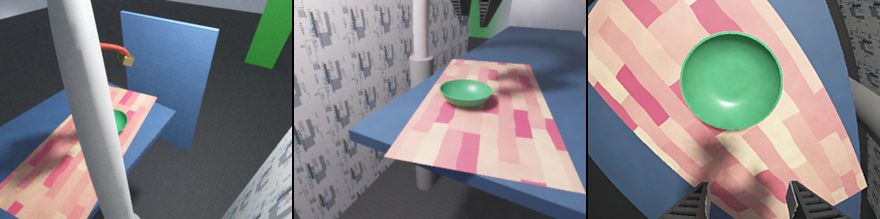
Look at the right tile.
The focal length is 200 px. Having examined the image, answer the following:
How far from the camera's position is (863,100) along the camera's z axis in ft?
1.29

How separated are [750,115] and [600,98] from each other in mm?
253

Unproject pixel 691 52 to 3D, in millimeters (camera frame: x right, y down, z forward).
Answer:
(-48, -66, 213)

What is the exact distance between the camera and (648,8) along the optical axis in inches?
8.71

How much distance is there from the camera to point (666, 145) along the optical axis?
31.1 cm

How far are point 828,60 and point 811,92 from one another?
0.171 feet

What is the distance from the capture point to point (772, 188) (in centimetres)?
34.1

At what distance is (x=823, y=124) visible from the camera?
0.919 feet

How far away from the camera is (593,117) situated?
298 millimetres

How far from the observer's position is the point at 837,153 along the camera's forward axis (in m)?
0.30

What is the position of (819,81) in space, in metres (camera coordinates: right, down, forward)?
(0.118, -0.040, 0.253)

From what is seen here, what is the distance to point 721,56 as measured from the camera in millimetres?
243

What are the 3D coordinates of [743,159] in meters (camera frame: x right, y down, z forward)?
(0.015, 0.084, 0.315)

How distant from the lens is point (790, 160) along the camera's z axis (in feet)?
1.02
